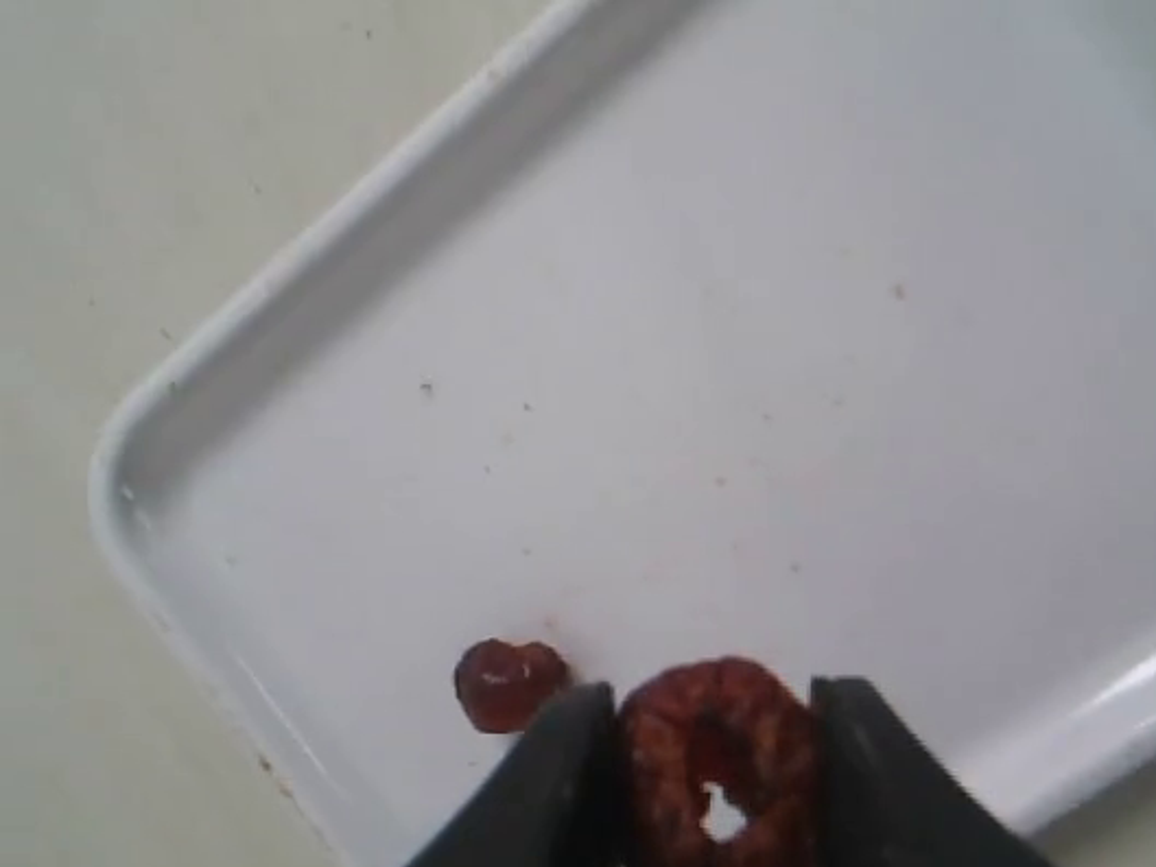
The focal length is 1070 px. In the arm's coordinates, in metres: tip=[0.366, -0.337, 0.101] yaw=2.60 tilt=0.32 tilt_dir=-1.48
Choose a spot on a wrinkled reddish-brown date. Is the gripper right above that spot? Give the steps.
Wrinkled reddish-brown date: at (715, 721)
Where the gripper would land: (710, 761)
Offset right in the picture: about 0.002 m
Offset up in the picture: about 0.008 m
Picture right, in the arm's axes = (cos(yaw), sin(yaw)) = (cos(2.60), sin(2.60)) = (-0.857, 0.516)
Picture up, in the arm's axes = (-sin(yaw), cos(yaw)) = (-0.516, -0.857)
Move = offset right * picture right + offset up * picture up = 0.002 * (-0.857, 0.516) + 0.008 * (-0.516, -0.857) = (-0.006, -0.006) m
New position = tip + move = (0.366, -0.337) + (-0.006, -0.006) = (0.360, -0.343) m
Length of the move = sqrt((-0.006)^2 + (-0.006)^2) = 0.008 m
Lined up (within 0.02 m)? 0.008 < 0.02, so yes
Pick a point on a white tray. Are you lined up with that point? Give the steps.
White tray: at (929, 348)
Where the gripper would land: (710, 761)
Offset right in the picture: about 0.024 m
Offset up in the picture: about 0.049 m
Picture right, in the arm's axes = (cos(yaw), sin(yaw)) = (cos(2.60), sin(2.60)) = (-0.857, 0.516)
Picture up, in the arm's axes = (-sin(yaw), cos(yaw)) = (-0.516, -0.857)
Move = offset right * picture right + offset up * picture up = 0.024 * (-0.857, 0.516) + 0.049 * (-0.516, -0.857) = (-0.046, -0.030) m
New position = tip + move = (0.366, -0.337) + (-0.046, -0.030) = (0.320, -0.367) m
Length of the move = sqrt((-0.046)^2 + (-0.030)^2) = 0.055 m
Lined up (within 0.02 m)? 0.055 >= 0.02, so no
